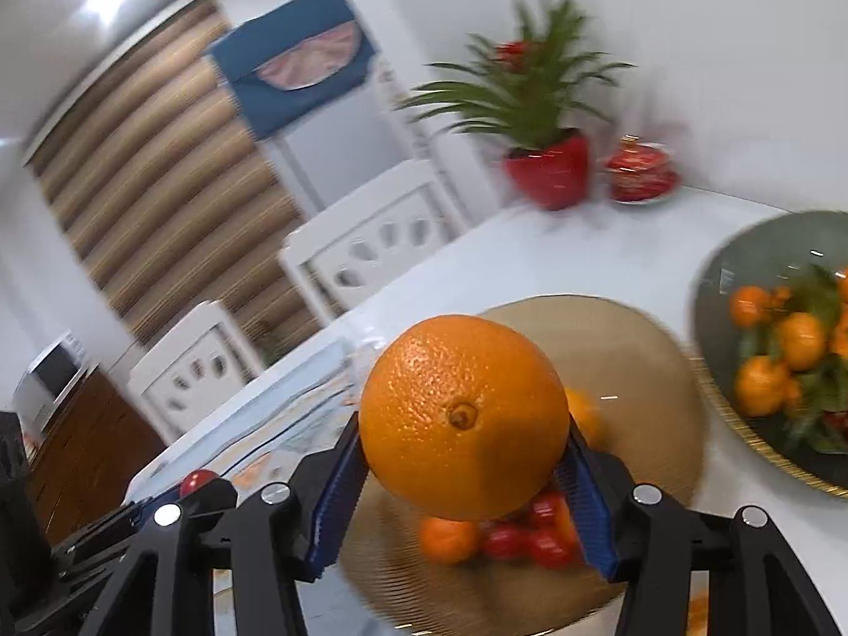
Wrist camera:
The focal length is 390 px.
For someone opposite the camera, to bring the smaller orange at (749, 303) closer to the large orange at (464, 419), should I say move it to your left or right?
right
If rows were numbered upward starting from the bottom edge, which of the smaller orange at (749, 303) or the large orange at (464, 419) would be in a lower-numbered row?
the large orange
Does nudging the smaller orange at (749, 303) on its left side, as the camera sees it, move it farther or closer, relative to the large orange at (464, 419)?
farther
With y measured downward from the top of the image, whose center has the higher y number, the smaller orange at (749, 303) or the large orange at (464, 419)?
the large orange
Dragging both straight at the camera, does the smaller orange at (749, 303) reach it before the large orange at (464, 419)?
no
